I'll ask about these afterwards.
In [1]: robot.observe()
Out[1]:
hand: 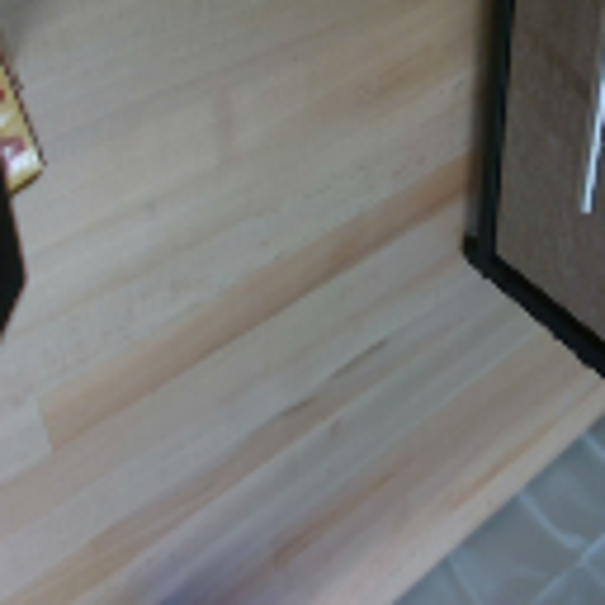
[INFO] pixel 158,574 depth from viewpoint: 0.482 m.
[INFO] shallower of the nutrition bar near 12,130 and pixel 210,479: The nutrition bar near 12,130.
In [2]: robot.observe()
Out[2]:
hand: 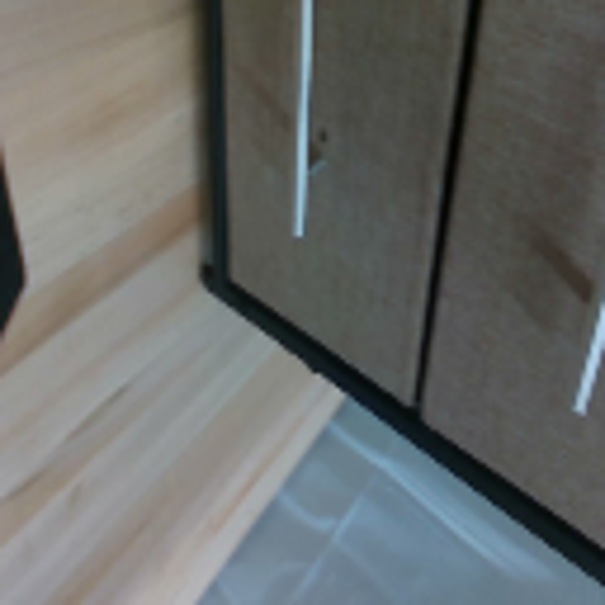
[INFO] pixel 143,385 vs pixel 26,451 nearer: Pixel 26,451.
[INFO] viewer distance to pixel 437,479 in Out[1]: 0.675 m.
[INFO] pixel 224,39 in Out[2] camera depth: 0.466 m.
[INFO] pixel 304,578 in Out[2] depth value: 0.777 m.
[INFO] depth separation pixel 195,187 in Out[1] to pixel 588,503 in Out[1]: 0.395 m.
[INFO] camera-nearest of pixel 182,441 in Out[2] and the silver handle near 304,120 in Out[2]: The silver handle near 304,120 in Out[2].
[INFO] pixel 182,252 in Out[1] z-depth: 0.407 m.
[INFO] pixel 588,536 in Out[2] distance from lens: 0.397 m.
